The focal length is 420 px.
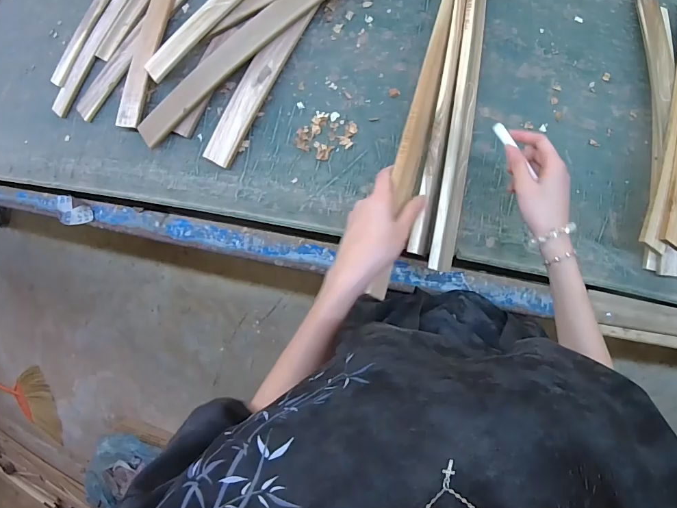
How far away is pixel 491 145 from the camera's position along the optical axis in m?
0.510

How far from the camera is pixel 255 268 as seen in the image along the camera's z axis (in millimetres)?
1379

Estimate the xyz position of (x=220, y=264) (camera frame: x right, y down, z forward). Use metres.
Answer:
(-0.400, 0.034, 1.397)

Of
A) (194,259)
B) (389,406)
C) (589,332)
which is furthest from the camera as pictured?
(194,259)

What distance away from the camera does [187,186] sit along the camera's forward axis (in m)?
0.560

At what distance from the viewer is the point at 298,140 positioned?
0.551 meters

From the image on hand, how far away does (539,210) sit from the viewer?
0.351 m

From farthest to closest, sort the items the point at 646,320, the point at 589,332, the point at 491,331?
the point at 646,320 → the point at 491,331 → the point at 589,332

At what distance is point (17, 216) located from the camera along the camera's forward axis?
161.5 cm

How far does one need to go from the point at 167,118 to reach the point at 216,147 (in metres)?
0.099

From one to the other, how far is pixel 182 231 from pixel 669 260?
0.701 meters

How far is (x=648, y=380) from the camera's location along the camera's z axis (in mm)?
1162

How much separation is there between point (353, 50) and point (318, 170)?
0.177 m

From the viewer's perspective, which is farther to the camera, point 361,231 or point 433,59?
point 433,59

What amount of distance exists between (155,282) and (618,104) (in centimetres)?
152.0

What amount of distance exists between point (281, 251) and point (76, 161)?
0.396 meters

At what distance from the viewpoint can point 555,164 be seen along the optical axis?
14.12 inches

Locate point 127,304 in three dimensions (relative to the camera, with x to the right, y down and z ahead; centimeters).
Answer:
(-83.5, 19.5, 150.6)

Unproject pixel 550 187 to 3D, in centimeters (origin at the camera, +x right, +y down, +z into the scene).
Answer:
(19.6, -6.3, 35.3)

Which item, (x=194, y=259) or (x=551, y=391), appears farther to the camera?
(x=194, y=259)

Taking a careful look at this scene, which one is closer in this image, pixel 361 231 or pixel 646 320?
pixel 361 231

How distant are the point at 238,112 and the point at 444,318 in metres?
0.380

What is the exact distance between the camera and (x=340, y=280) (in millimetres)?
368
